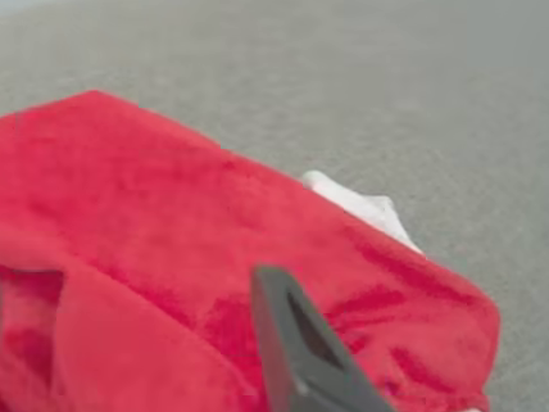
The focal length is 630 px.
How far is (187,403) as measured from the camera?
0.177 meters

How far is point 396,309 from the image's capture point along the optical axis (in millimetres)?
242

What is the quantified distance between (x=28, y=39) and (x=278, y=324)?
1.109ft

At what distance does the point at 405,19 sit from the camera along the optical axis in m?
0.466

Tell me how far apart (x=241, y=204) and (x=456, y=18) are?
1.017ft

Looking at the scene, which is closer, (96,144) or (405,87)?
(96,144)

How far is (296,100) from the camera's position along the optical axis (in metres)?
0.378

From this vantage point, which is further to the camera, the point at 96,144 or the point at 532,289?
the point at 532,289

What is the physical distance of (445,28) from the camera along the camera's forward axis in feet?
1.536

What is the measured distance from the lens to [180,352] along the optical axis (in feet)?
0.600

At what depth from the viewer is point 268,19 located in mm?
427

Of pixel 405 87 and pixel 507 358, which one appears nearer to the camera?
pixel 507 358

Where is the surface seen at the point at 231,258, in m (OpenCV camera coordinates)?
(-0.015, 0.018, 0.222)

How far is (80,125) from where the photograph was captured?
9.67 inches

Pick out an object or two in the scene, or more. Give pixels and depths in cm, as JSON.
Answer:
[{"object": "garment", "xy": [150, 250], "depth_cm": 21.8}]

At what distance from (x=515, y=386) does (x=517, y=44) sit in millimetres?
266

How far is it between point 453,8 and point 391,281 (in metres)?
0.311

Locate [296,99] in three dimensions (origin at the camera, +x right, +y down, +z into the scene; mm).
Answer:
(12, -63, 379)
